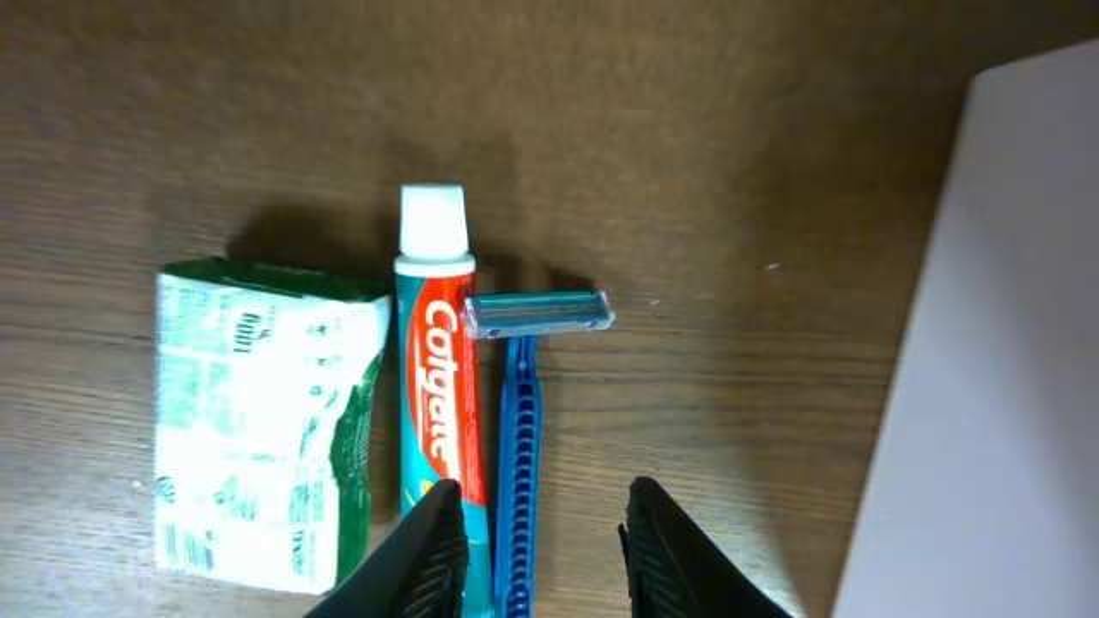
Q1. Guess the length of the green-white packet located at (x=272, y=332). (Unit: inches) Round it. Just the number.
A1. 3

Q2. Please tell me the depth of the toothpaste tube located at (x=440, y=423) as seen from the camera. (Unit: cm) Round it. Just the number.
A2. 15

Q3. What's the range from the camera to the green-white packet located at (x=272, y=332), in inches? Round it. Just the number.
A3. 6

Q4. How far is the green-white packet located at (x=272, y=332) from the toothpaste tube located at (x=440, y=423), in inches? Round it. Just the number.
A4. 2

